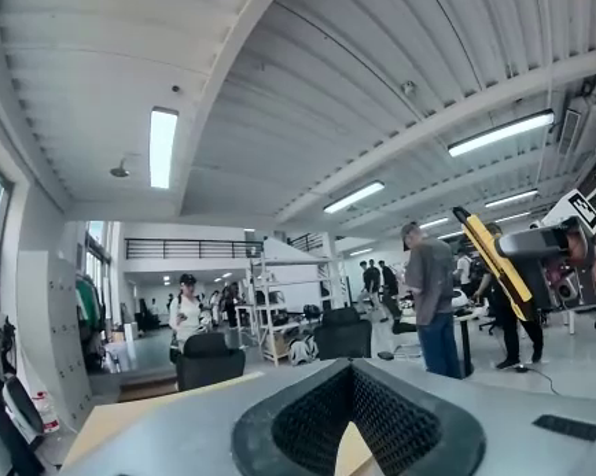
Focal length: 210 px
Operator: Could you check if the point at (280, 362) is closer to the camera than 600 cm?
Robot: Yep
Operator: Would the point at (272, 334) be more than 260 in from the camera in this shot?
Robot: Nope
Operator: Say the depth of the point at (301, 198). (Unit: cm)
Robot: Approx. 391.7 cm
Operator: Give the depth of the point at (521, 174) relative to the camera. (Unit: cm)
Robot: Approx. 277.1 cm
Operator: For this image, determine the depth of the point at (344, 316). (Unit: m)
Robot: Approx. 1.834 m
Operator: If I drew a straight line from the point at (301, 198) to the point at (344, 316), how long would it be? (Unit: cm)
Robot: Approx. 258.5 cm
